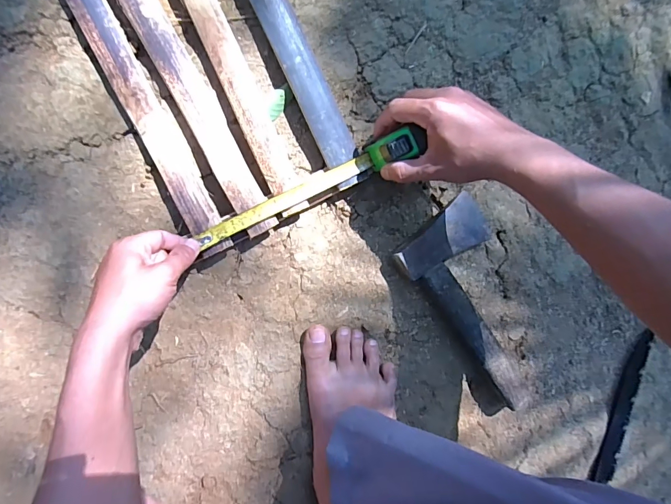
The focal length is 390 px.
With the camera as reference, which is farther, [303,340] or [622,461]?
[622,461]

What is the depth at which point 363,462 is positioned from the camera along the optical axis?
1.126ft

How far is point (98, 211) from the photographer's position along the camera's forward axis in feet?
1.346

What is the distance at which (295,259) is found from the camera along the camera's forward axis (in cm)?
45.6

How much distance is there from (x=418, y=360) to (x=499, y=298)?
0.447 ft

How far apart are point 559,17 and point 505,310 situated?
1.234 ft

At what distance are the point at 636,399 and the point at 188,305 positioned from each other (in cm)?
61.9

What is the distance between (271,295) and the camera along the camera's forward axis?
0.458 metres

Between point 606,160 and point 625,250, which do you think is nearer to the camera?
point 625,250

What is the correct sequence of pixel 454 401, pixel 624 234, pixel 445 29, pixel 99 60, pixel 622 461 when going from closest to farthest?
pixel 624 234
pixel 99 60
pixel 445 29
pixel 454 401
pixel 622 461

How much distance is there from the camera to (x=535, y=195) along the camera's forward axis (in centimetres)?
33.5

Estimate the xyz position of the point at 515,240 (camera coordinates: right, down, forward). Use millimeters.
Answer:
(228, -16, 512)

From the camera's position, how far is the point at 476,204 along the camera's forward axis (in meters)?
0.494

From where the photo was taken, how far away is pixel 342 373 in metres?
0.451

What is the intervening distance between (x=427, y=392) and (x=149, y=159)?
0.429 meters

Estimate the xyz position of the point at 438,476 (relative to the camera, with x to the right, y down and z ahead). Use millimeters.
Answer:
(66, 146, 265)

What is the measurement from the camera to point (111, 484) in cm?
26.7

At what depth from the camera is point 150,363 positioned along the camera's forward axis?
0.442 meters

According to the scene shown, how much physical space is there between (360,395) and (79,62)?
471 mm

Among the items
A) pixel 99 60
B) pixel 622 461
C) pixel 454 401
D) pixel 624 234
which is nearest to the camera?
pixel 624 234

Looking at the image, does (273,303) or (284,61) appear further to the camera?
(273,303)

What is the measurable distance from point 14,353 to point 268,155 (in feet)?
1.154

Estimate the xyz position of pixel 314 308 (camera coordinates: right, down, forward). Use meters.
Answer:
(-0.026, 0.067, 0.467)
